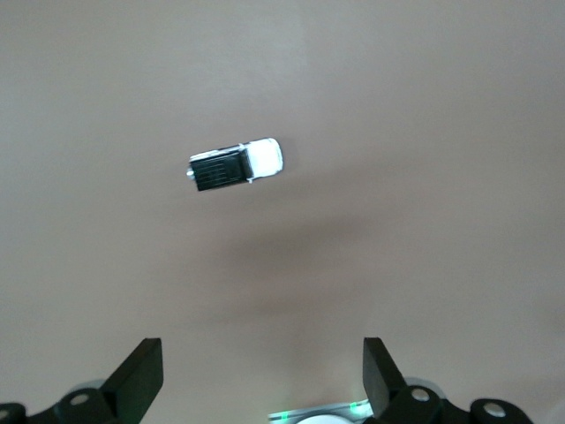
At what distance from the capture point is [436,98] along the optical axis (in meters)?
0.479

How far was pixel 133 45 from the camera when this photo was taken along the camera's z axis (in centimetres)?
45.6

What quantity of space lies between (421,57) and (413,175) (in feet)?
0.532

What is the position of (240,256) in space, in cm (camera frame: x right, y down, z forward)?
(-7.2, 6.5, 54.9)

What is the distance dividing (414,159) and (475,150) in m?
0.090

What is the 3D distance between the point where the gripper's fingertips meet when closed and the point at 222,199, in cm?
37.7

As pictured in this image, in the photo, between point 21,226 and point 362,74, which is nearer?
point 362,74

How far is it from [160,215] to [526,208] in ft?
1.865

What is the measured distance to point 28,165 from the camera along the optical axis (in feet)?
1.649

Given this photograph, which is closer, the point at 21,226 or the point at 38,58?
the point at 38,58

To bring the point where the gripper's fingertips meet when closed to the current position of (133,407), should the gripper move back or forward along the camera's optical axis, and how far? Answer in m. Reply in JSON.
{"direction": "back", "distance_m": 0.041}

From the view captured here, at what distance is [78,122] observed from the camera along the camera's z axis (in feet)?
1.592

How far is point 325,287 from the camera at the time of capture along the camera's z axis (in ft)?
1.854

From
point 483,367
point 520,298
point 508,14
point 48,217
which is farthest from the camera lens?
point 483,367

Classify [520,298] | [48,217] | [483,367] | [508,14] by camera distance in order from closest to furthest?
1. [508,14]
2. [48,217]
3. [520,298]
4. [483,367]

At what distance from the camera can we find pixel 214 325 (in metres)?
0.586

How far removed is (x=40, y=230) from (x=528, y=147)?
75.4cm

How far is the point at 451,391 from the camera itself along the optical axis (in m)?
0.631

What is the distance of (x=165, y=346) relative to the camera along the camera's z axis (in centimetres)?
59.8

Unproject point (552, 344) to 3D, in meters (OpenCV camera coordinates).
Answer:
(0.472, 0.228, 0.601)

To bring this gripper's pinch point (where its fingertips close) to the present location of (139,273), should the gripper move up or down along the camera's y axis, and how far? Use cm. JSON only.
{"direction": "down", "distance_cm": 3.2}

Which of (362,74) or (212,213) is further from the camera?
(212,213)

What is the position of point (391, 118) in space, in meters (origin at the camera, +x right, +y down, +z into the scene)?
(0.152, -0.138, 0.487)

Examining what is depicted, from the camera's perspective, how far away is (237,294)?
1.864 feet

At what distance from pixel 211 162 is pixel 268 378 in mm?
406

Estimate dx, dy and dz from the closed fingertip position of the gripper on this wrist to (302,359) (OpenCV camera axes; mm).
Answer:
(41, 192, 443)

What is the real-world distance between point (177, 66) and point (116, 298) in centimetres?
38.1
